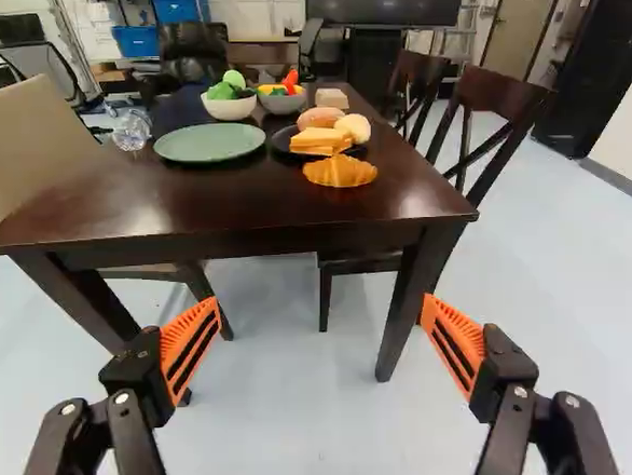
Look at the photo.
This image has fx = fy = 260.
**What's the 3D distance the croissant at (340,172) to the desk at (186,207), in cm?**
27

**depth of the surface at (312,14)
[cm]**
279

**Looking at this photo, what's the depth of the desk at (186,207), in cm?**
44

